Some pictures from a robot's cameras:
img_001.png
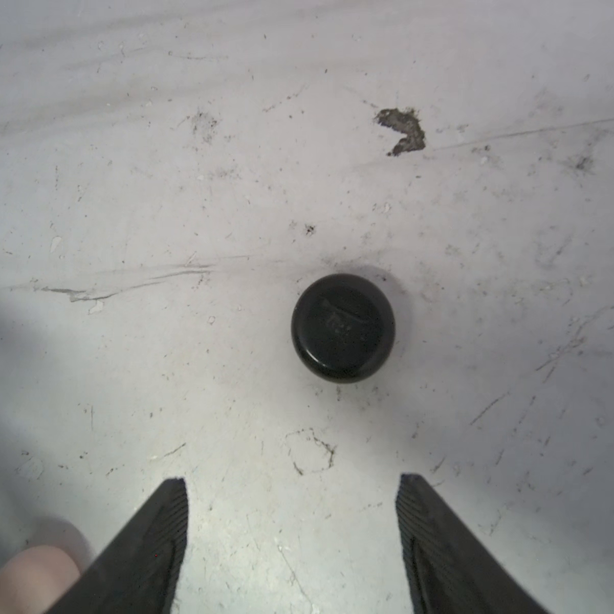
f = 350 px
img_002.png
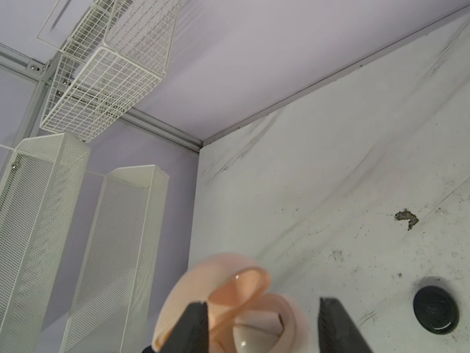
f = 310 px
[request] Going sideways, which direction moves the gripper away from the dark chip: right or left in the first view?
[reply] left
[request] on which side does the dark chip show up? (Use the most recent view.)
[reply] right
